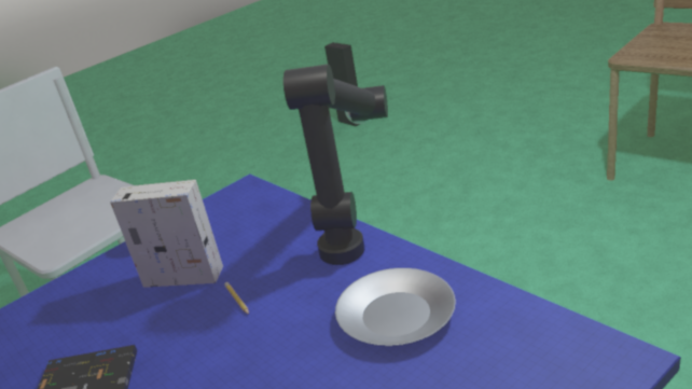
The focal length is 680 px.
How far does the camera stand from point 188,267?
130.4cm

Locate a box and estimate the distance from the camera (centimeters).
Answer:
(167, 234), 126.8 centimeters

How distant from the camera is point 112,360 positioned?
1.140m

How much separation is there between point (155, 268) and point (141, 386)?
0.281 m

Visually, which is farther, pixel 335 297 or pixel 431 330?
pixel 335 297

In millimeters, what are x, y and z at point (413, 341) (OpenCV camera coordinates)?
(104, 226, 1054)

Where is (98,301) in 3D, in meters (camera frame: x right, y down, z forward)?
(-0.494, 0.213, 1.328)

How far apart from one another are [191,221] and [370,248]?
1.147 ft

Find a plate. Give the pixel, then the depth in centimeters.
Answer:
[395, 306], 116.4 centimeters

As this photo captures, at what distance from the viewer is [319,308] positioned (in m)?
1.197

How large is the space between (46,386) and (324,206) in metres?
0.573

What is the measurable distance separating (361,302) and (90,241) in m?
1.043

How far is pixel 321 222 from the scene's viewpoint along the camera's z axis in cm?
126.5

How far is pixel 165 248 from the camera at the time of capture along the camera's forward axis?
1286mm

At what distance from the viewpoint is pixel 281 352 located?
111.2 cm

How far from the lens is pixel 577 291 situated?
208.8 centimetres

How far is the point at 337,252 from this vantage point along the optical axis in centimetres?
128.4
